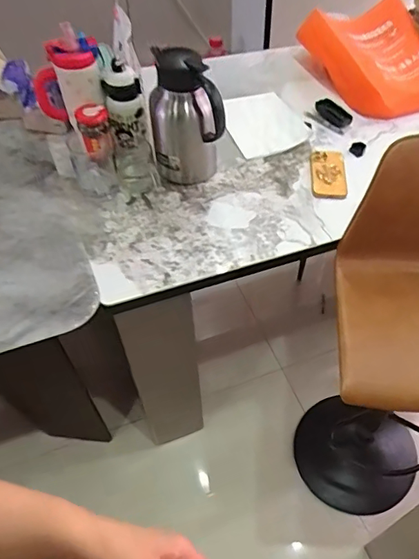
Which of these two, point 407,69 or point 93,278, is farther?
point 407,69

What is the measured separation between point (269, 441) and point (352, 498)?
1.037 feet

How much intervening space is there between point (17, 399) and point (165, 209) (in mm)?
730

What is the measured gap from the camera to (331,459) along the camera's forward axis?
55.09 inches

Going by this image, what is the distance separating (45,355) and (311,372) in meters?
0.868

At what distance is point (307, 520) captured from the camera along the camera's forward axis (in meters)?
1.361

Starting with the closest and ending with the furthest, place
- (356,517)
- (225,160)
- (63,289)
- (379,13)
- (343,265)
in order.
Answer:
(63,289) < (343,265) < (225,160) < (356,517) < (379,13)

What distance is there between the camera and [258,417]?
153.7cm

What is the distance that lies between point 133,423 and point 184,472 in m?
0.235

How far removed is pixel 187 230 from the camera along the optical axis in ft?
3.370

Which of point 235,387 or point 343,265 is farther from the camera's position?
point 235,387

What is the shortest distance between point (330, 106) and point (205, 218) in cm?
54.2

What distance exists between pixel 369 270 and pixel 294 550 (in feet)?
2.971

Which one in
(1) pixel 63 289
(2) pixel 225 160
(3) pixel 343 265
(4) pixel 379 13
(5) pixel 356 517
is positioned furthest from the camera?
(4) pixel 379 13

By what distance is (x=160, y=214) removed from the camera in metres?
1.053

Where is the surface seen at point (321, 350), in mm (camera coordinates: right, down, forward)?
(415, 262, 1689)

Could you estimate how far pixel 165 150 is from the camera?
1118 millimetres

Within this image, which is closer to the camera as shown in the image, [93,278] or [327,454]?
[93,278]

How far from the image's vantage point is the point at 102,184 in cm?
105.6

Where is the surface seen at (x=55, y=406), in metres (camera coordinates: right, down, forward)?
(-0.438, 0.368, 1.381)

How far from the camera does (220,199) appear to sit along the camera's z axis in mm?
1087

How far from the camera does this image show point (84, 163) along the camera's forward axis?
3.400ft

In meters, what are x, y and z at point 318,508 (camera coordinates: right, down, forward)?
(0.339, 0.718, 1.374)
